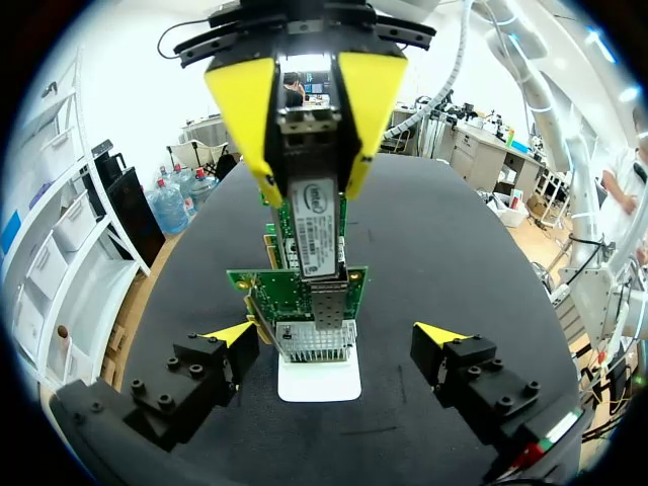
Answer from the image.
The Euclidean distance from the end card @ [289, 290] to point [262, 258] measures 21 centimeters.
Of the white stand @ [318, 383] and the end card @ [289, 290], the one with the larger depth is the white stand.
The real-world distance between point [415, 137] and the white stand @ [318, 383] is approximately 277 centimeters.
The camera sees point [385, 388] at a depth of 18 centimeters.
